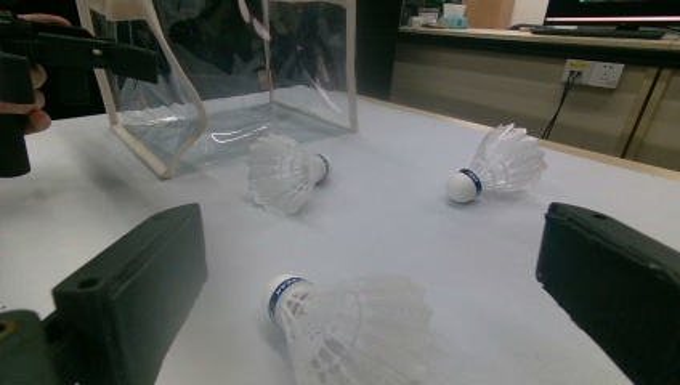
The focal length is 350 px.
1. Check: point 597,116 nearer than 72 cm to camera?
No
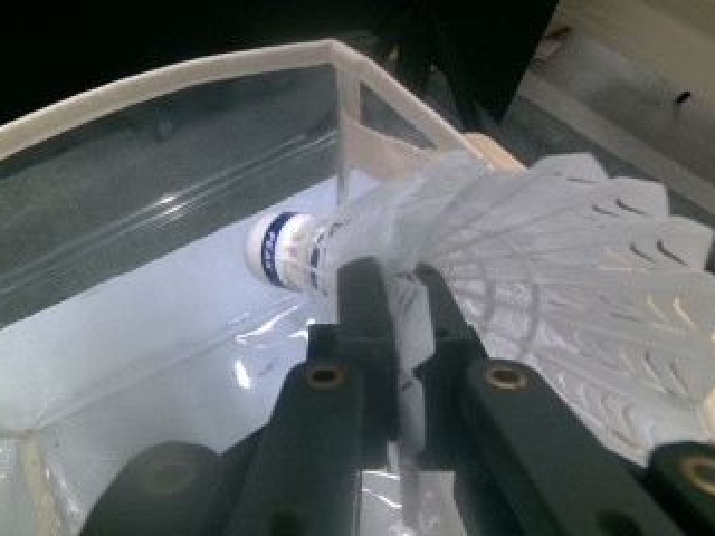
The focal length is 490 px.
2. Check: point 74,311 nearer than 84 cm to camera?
Yes
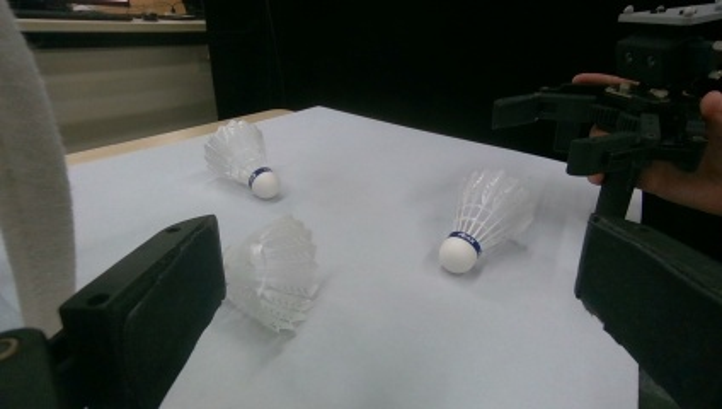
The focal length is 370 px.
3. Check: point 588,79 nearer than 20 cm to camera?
No
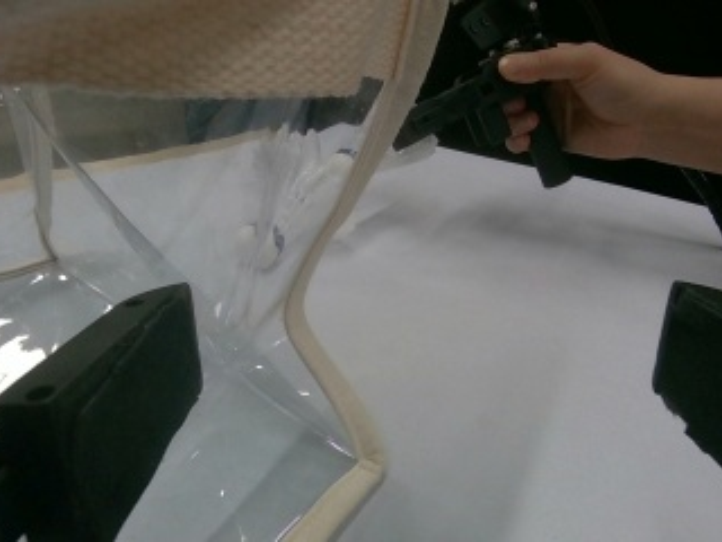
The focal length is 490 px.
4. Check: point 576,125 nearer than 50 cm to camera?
Yes
